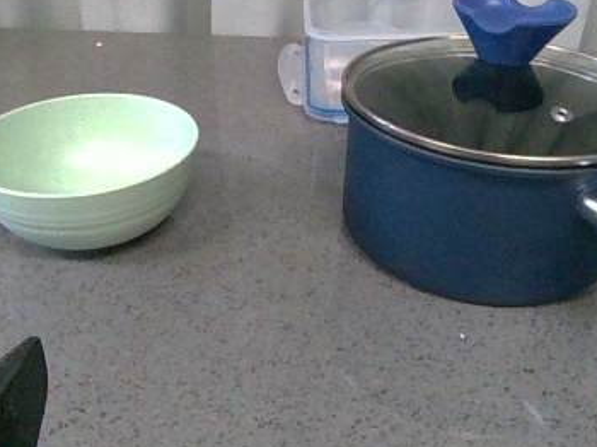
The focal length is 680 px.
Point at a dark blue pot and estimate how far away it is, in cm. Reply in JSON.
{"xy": [498, 186], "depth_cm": 30.5}
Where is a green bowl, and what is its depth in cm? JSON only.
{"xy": [81, 169], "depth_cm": 44.3}
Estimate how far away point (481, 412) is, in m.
0.289
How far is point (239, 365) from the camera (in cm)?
31.3
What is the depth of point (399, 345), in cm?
32.4
